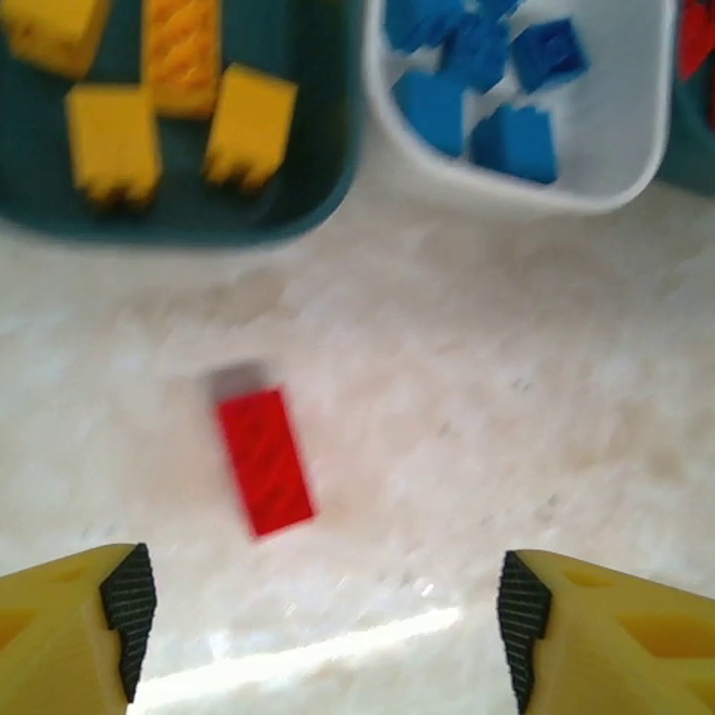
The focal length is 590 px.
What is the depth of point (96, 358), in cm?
26.7
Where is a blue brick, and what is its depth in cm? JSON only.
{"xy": [429, 100], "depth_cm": 28.8}
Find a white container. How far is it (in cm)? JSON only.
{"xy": [611, 112], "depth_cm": 31.9}
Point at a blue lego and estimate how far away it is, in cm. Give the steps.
Pixel: (513, 142)
Edge pixels: (474, 129), (552, 149)
Apparent span = sqrt((552 - 474)^2 + (149 - 129)^2) = 81 px
Real span: about 4.3 cm
Depth = focal length * real span / apparent span = 590 * 4.3 / 81 = 31.3 cm
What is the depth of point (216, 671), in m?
0.276
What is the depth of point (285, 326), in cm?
29.5
